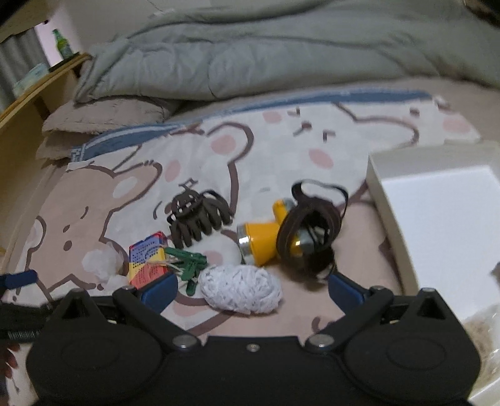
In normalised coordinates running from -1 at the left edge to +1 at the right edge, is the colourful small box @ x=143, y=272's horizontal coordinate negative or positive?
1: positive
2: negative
2: negative

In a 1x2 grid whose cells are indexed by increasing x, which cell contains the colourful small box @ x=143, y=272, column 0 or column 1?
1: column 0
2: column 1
1: column 0

